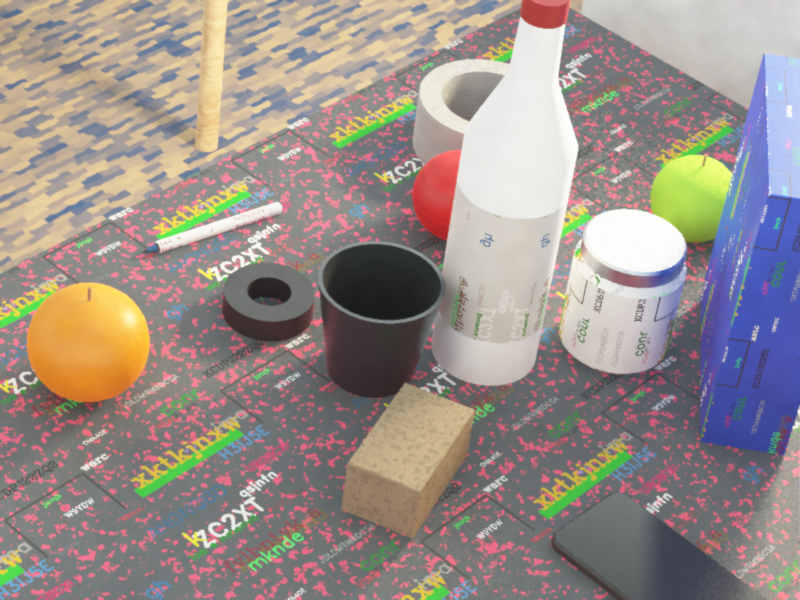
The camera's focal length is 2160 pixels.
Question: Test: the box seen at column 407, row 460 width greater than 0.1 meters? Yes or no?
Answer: no

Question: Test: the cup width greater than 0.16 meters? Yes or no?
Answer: no

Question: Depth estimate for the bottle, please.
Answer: around 1.43 meters

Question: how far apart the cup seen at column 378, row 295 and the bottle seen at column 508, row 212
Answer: around 0.14 meters

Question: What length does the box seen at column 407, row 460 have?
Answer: around 0.10 meters

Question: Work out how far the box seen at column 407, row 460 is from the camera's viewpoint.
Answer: around 1.39 meters

